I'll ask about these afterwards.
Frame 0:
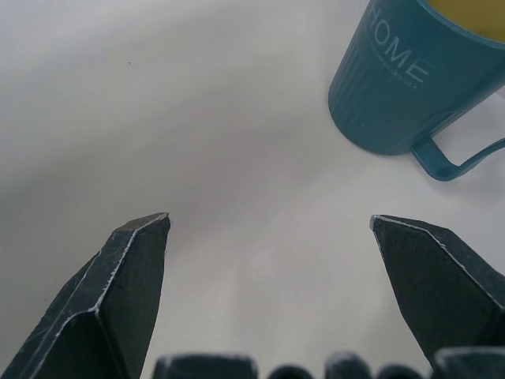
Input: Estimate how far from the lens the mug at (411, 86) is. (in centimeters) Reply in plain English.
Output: Around 14.6 cm.
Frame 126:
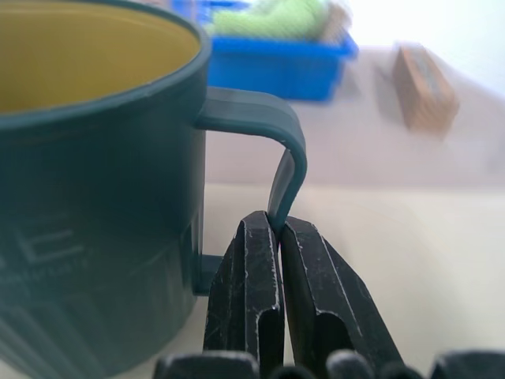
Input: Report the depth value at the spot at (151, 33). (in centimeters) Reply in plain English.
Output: Around 9.6 cm.
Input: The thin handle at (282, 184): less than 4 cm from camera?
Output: No.
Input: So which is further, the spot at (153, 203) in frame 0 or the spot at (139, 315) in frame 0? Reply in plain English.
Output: The spot at (153, 203) in frame 0 sits farther back.
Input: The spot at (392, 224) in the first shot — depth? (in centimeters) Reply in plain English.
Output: 8.8 cm.
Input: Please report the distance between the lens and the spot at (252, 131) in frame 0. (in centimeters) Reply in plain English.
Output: 19.7 cm, roughly.
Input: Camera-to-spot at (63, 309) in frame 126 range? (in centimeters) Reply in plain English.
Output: Roughly 7.5 cm.
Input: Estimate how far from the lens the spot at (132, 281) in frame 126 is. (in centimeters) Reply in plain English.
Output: The spot at (132, 281) in frame 126 sits about 7.9 cm away.
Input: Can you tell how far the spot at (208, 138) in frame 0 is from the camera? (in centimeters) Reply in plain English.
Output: It's roughly 19.1 cm from the lens.
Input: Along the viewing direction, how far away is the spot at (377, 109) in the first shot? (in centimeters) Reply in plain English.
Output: Somewhere near 17.0 cm.
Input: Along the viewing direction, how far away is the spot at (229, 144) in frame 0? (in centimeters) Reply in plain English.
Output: I'd say 19.2 cm.
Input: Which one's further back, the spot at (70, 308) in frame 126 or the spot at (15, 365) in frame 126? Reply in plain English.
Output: Looks like the spot at (15, 365) in frame 126.
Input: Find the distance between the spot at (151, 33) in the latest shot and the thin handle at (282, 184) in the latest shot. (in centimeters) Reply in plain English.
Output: I get 6.4 cm.
